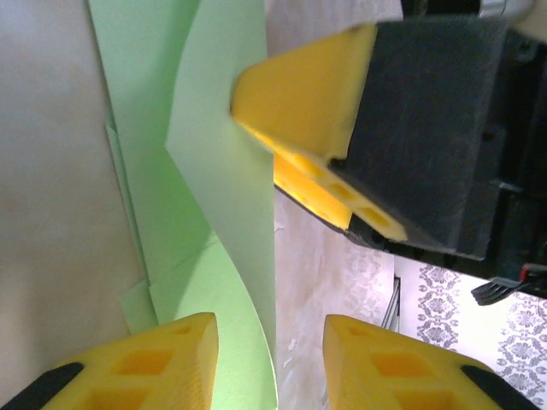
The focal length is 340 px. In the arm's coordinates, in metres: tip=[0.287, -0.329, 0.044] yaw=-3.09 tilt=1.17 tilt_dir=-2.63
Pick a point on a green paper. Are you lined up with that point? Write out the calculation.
Green paper: pixel (226, 170)
Where the gripper would land, going straight down: (187, 314)
Error right in the picture ≈ 0.008 m
Error up in the picture ≈ 0.046 m
Picture right, in the arm's axes = (cos(yaw), sin(yaw)) = (cos(-3.09), sin(-3.09)) = (-0.999, -0.052)
Picture up, in the arm's axes = (-sin(yaw), cos(yaw)) = (0.052, -0.999)
Move = error right × picture right + error up × picture up = 0.008 × (-0.999, -0.052) + 0.046 × (0.052, -0.999) = (-0.006, -0.046) m
Target = tip + move = (0.287, -0.329) + (-0.006, -0.046) = (0.281, -0.375) m
Distance to move = √((-0.006)² + (-0.046)²) = 0.046 m
Lined up (within 0.02 m)? 0.046 ≥ 0.02, so no
